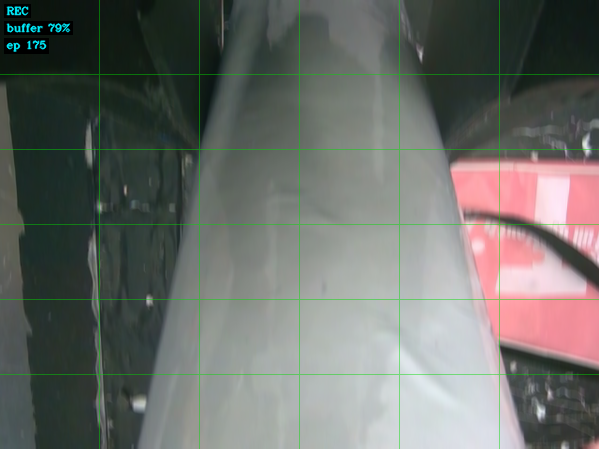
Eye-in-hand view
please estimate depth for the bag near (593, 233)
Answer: 33.1cm
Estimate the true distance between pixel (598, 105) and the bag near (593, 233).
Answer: 10.9cm
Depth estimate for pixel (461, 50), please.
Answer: 9.2cm
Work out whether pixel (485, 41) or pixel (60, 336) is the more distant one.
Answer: Pixel (60, 336)
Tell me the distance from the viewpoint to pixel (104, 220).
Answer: 32.2cm
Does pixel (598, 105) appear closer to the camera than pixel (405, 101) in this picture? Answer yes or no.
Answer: No
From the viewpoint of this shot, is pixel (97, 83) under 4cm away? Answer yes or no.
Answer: No
